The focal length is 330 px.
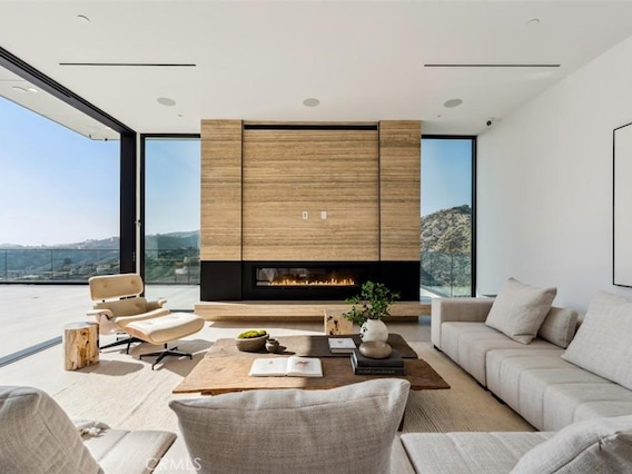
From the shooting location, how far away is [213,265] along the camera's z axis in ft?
15.5

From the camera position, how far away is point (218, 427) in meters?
0.63

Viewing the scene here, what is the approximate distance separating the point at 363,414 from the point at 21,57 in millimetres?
4108

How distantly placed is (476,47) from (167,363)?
13.2ft

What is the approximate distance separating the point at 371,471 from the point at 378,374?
5.12ft

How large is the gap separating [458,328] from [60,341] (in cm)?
431

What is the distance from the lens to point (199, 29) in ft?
8.66

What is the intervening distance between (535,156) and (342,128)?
243 cm

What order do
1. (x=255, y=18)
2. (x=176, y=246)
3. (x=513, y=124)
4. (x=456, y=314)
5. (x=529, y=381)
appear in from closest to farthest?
1. (x=529, y=381)
2. (x=255, y=18)
3. (x=456, y=314)
4. (x=513, y=124)
5. (x=176, y=246)

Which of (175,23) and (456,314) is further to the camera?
(456,314)

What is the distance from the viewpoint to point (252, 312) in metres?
4.51

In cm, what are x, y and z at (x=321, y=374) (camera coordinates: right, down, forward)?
(3, 87, 211)

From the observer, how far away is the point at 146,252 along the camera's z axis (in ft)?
16.8

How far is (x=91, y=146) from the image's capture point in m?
6.68

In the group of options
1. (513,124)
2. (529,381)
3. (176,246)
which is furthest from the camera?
(176,246)

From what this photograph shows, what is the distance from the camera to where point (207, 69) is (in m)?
3.25

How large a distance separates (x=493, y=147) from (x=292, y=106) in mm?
2965

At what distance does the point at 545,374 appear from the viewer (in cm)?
205

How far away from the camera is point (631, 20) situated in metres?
2.54

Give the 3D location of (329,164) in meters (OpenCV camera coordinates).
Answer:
(0.19, -1.05, 4.78)

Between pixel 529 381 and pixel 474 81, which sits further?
pixel 474 81

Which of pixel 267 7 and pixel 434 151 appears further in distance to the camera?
pixel 434 151

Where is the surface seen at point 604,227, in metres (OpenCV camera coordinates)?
(2.53, -0.08, 2.96)
